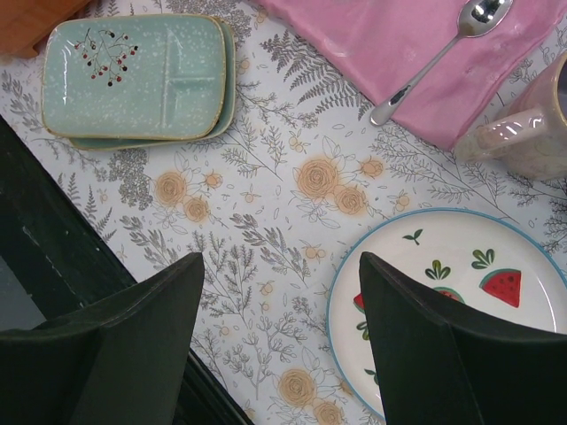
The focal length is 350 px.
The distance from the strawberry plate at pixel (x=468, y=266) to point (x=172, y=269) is 11.1 inches.
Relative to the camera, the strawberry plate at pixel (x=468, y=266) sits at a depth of 12.3 inches.
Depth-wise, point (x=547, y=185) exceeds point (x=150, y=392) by 8.7 inches.
